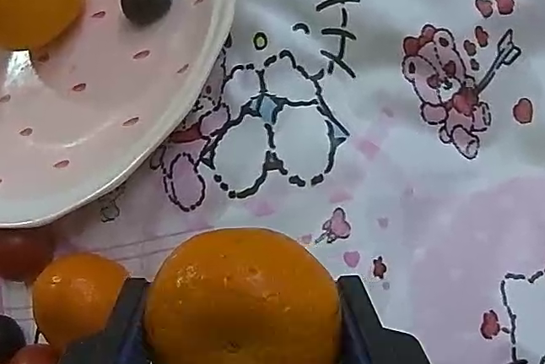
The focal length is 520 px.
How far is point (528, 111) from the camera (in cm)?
17.9
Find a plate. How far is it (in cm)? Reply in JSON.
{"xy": [17, 141], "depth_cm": 25.3}
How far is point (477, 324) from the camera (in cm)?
14.9
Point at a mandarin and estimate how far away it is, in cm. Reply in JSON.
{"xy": [242, 320], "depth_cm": 9.3}
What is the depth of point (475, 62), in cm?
18.4
